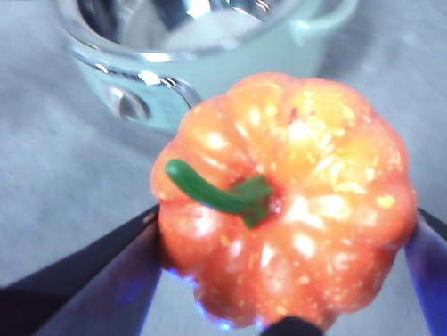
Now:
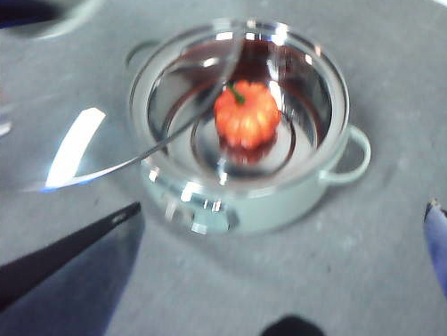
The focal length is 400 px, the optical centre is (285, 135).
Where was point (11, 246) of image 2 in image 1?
out of view
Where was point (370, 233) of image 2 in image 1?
hidden
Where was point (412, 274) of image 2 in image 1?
[437, 154]
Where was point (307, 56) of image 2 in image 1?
out of view
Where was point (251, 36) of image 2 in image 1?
out of view
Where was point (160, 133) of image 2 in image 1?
[101, 24]
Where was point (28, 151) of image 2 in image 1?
out of view
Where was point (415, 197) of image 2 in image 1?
[429, 71]
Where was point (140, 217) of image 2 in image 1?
on the gripper
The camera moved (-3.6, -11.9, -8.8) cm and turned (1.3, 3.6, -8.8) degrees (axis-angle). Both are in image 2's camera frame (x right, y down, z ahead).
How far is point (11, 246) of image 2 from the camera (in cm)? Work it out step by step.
Match in image 1: out of view, so can't triangulate
Depth ≈ 47.0 cm
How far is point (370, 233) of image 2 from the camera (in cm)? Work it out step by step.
Match in image 1: hidden, so can't triangulate
Depth ≈ 50.4 cm
